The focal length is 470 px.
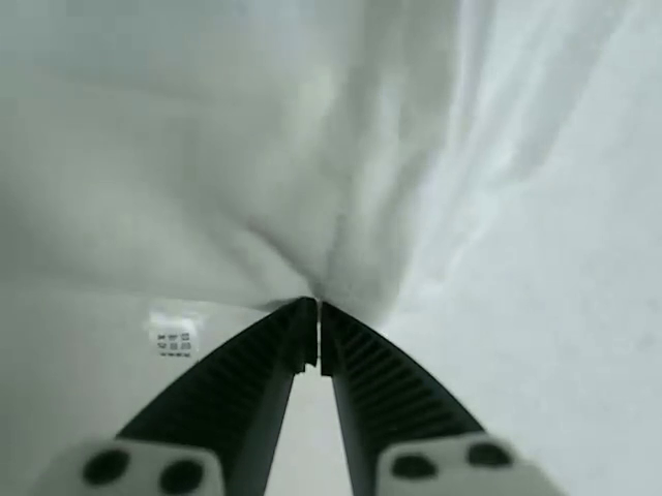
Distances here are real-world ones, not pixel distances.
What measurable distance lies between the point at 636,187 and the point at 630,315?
0.04m

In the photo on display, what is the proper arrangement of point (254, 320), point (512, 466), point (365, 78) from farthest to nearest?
1. point (254, 320)
2. point (365, 78)
3. point (512, 466)

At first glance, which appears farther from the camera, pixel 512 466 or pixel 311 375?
pixel 311 375

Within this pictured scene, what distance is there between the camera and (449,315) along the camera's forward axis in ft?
0.49

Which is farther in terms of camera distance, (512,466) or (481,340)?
(481,340)

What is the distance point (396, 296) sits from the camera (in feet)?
0.48

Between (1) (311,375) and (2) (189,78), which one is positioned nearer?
(2) (189,78)

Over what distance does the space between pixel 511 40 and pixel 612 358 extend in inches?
4.11

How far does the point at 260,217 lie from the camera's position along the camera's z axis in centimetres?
13.8

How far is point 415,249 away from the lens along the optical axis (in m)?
0.14

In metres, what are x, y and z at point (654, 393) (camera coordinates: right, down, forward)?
(0.109, 0.051, 0.156)

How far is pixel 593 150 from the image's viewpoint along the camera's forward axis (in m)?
0.13

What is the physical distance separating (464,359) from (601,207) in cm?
6.2

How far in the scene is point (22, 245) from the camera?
5.73 inches

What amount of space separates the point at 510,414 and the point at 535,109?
10.1 centimetres

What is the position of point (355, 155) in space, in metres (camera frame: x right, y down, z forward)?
(0.008, -0.024, 0.132)

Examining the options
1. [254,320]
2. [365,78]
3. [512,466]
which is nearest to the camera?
[512,466]

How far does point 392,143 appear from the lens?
0.427ft

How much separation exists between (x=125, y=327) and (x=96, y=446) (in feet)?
0.28

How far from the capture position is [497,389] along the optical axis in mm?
158

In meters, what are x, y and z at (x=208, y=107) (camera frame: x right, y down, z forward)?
(-0.032, -0.036, 0.129)

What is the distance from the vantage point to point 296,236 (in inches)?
5.51

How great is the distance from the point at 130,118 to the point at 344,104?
0.06 metres
